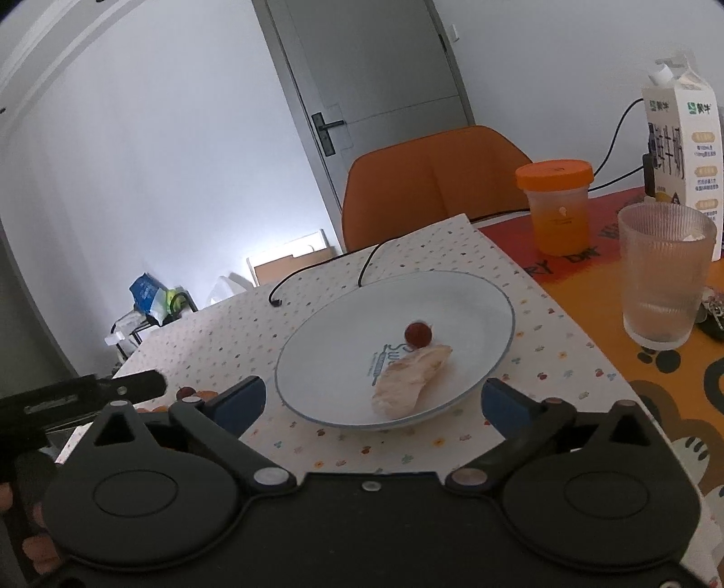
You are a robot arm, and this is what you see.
how far away is the point at column 285, row 15 from the camera in this shot 1.24 m
The point at column 102, row 244 is how far from the camera? 1.69 m
What's the distance to the point at column 397, row 241 from the camera position? 0.57 m
depth of the point at column 217, row 223 1.73 m
What's the depth of the point at column 225, row 182 in this frame? 1.64 m
What distance is the point at column 161, row 312 from the camera at? 1.71 m
Calculate the distance from the point at column 161, row 312 to the point at column 225, row 182. 0.84 m
Is it more than 0.3 m from the camera to the point at column 606, row 371? Answer yes or no. No
